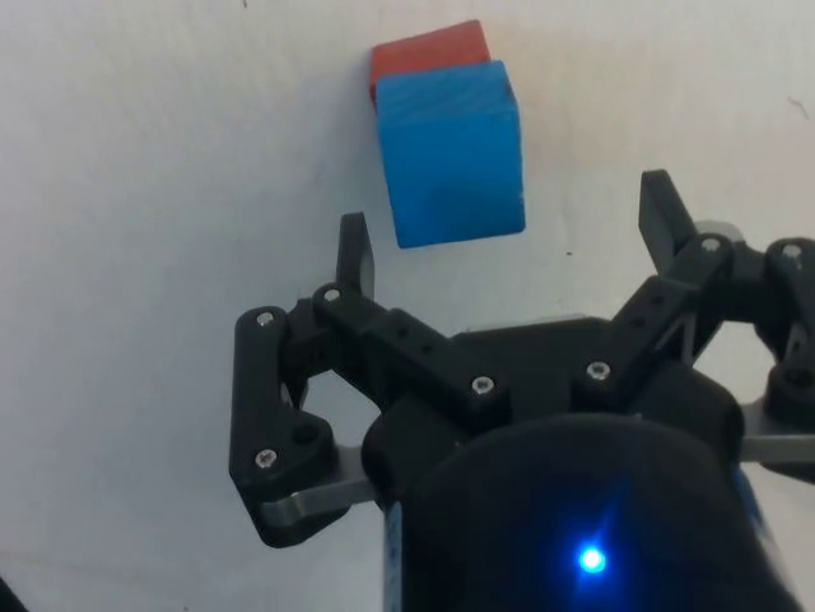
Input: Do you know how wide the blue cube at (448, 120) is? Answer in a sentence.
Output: Width-wise, the blue cube at (448, 120) comes in at 4.8 centimetres.
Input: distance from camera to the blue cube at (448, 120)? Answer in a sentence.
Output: The camera is separated from the blue cube at (448, 120) by 26.2 centimetres.
